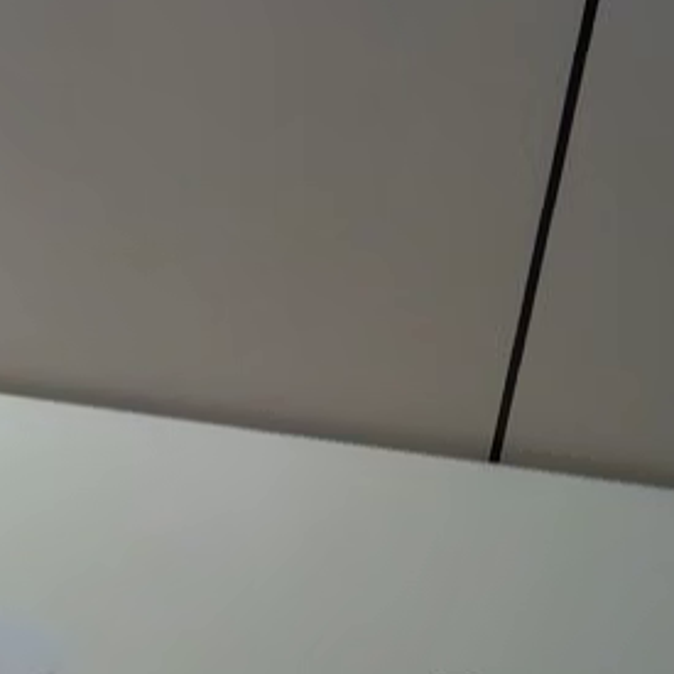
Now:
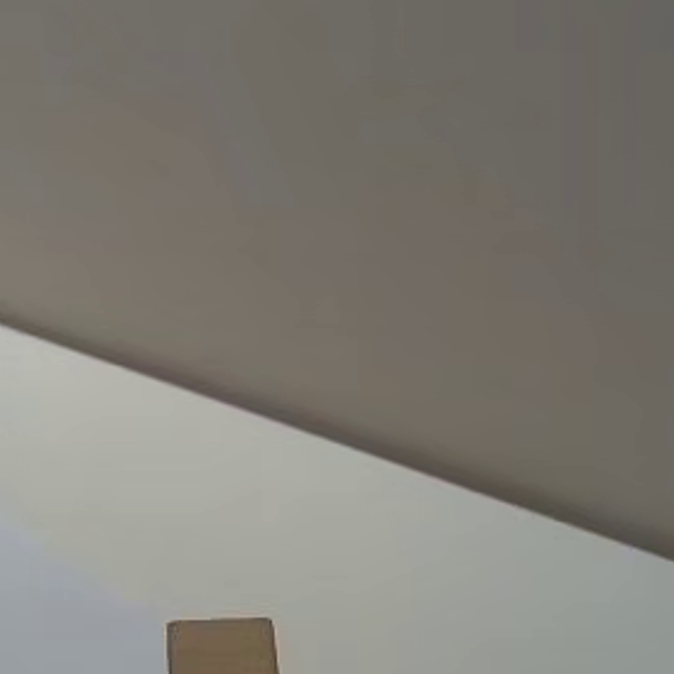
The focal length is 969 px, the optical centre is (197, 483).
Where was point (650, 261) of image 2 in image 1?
[126, 179]
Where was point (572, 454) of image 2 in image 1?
[124, 352]
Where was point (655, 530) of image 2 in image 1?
[203, 401]
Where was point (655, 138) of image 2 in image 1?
[96, 79]
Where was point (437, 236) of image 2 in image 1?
out of view
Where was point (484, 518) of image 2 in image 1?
[67, 420]
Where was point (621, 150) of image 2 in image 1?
[76, 92]
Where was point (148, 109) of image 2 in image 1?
out of view
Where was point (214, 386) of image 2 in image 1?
out of view
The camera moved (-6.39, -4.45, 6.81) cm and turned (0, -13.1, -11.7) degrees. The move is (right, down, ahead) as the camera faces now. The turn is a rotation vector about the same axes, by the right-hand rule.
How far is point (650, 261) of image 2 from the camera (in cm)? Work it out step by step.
Match in image 1: (126, 179)
Lens distortion: small
Corrected for the turn = (126, 179) rotated by (0, 13.1, 11.7) degrees = (412, 189)
Parallax in x = 412 − 650 = -238 px
Pixels from centre = 412 − 197 = 215 px
Depth = (focal length × move right − pixels from centre × move ahead) / parallax = (969 × (-6.39) − 215 × 6.81) / (-238) = (-6191.91 − 1464.15) / (-238) = -7656.06 / (-238) = 32.2 cm
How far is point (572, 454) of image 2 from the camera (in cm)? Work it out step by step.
Match in image 1: (124, 352)
Lens distortion: small
Corrected for the turn = (124, 352) rotated by (0, 13.1, 11.7) degrees = (374, 361)
Parallax in x = 374 − 572 = -198 px
Pixels from centre = 374 − 197 = 177 px
Depth = (focal length × move right − pixels from centre × move ahead) / parallax = (969 × (-6.39) − 177 × 6.81) / (-198) = (-6191.91 − 1205.37) / (-198) = -7397.28 / (-198) = 37.4 cm
